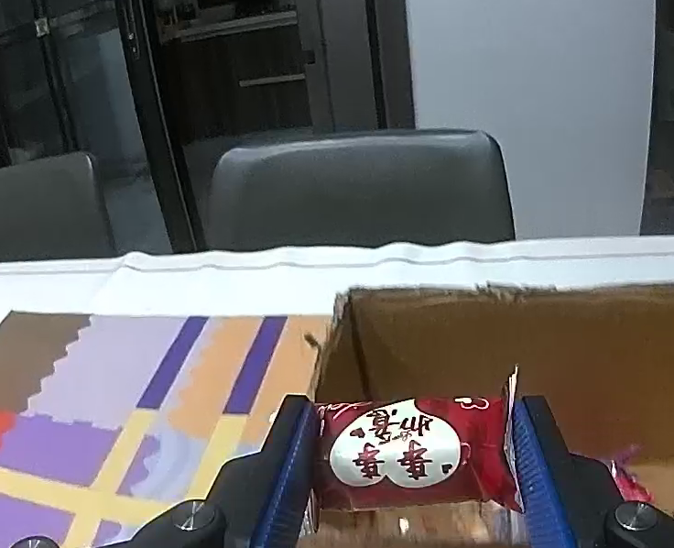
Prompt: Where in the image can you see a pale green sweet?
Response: no pale green sweet in view

Prompt: How far does the point at (84, 252) lie from the point of view of this shot in meters?
Response: 0.831

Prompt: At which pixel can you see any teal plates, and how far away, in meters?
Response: no teal plates visible

